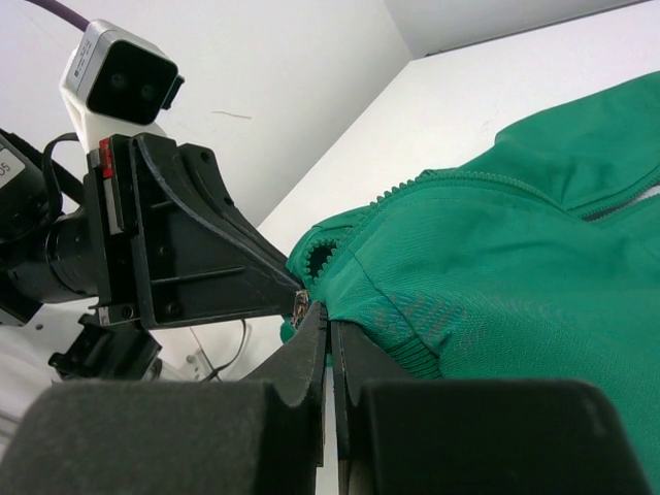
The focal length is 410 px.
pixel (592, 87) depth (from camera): 18 inches
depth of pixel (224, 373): 20 inches
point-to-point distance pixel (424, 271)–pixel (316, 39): 32 inches
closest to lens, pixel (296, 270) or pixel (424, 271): Pixel (424, 271)
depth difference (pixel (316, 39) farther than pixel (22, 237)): 23 inches
